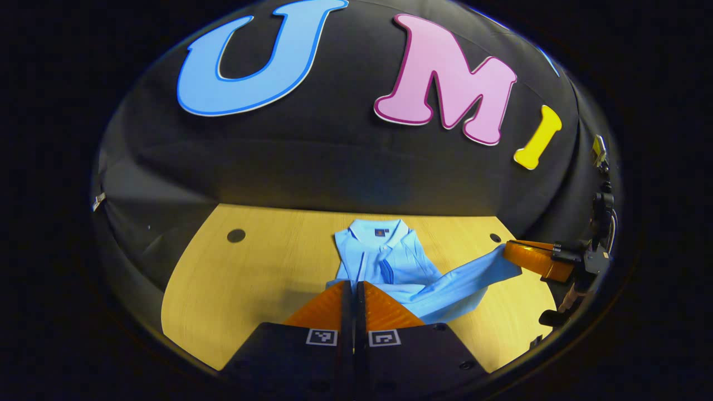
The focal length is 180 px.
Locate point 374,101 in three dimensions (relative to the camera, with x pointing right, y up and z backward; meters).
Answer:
(0.032, 0.196, -0.250)

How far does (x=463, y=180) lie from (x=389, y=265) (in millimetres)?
321

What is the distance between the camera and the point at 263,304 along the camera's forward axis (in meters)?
0.25

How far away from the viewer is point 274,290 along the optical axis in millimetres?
286

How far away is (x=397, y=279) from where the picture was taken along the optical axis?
1.125 feet

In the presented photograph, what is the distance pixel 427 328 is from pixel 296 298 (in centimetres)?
29.5

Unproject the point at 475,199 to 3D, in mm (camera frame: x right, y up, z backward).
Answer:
(393, 19, -490)

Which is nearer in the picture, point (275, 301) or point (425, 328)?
point (425, 328)

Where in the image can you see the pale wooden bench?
(250,278)

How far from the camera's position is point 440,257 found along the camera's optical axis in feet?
1.35

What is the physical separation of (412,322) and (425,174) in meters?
0.38

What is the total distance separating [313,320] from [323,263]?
29.7 cm

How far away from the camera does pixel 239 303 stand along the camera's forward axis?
0.779 ft

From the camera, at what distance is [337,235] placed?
42.8cm

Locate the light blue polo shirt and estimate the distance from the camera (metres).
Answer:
(390, 264), 0.372 metres

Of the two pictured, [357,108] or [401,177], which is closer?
[357,108]

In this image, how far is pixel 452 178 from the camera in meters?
0.41

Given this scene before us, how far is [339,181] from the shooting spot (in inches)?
15.78

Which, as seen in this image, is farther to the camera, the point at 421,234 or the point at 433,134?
the point at 421,234
